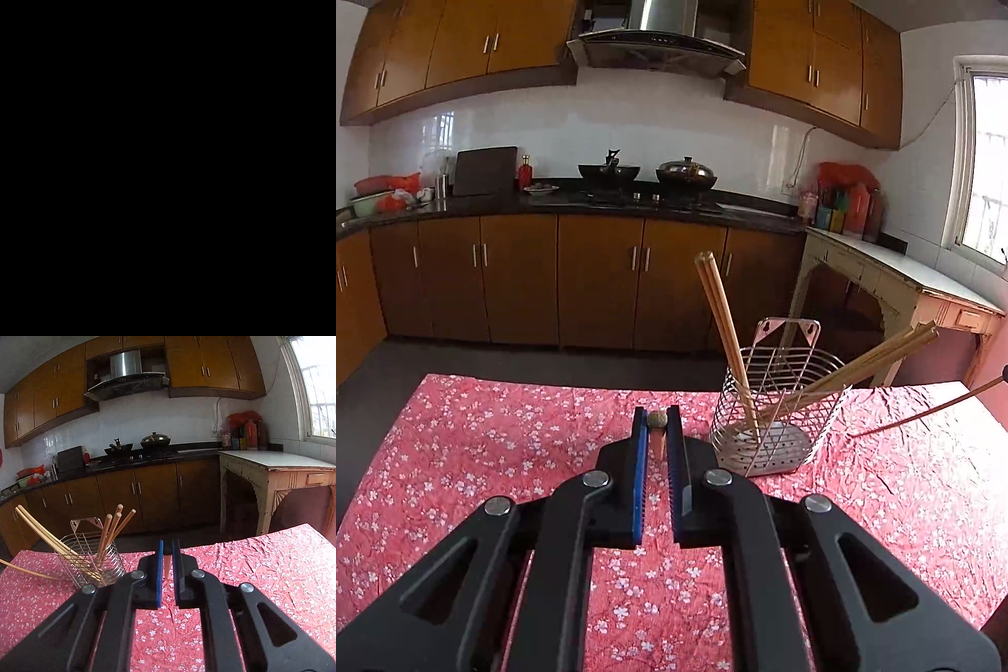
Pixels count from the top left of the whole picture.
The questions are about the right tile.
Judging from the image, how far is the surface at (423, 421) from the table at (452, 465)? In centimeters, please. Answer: The vector from the surface at (423, 421) to the table at (452, 465) has a length of 9.2 centimeters.
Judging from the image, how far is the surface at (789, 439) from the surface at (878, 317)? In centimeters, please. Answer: The vector from the surface at (789, 439) to the surface at (878, 317) has a length of 138.7 centimeters.
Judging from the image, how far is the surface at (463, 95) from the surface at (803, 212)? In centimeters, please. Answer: The vector from the surface at (463, 95) to the surface at (803, 212) has a length of 231.1 centimeters.
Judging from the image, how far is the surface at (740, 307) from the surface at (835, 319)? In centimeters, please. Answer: The vector from the surface at (740, 307) to the surface at (835, 319) has a length of 49.2 centimeters.
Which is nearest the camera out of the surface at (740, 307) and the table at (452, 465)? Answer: Between the surface at (740, 307) and the table at (452, 465), the lens is nearest to the table at (452, 465).
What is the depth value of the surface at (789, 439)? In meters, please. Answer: Relative to the camera, the surface at (789, 439) sits at a depth of 0.392 meters.
